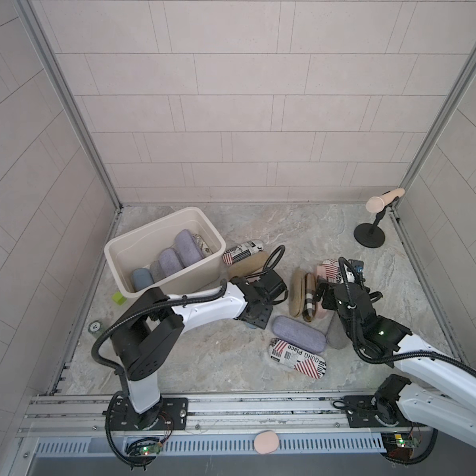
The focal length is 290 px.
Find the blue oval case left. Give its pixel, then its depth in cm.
(142, 277), 96.1 cm
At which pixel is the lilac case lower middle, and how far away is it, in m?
(171, 263), 0.944 m
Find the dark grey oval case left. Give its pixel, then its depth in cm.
(157, 271), 97.5 cm
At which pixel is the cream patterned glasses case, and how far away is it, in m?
(204, 249), 0.991 m
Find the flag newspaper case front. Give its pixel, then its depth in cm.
(310, 364), 79.2 cm
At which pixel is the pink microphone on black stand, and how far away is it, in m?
(372, 236), 1.102 m
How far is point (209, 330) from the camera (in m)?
0.884
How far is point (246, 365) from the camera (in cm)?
81.9
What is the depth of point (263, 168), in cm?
113.8
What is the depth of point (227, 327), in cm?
89.1
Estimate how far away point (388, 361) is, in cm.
57.7
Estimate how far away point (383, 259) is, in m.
1.051
